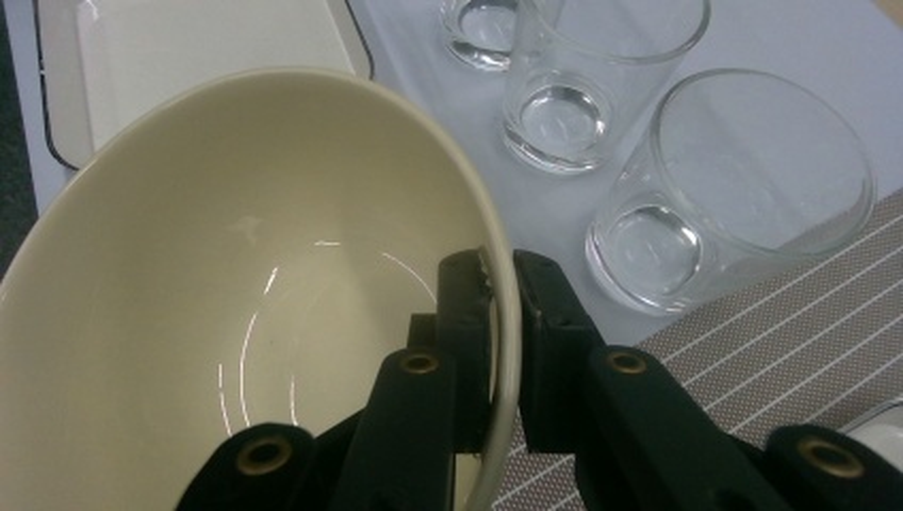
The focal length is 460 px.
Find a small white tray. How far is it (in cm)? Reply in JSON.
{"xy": [130, 50], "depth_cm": 25.0}
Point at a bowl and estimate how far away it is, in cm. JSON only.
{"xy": [218, 284], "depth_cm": 16.9}
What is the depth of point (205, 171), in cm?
15.1
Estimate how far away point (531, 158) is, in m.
0.238
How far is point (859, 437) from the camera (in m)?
0.196
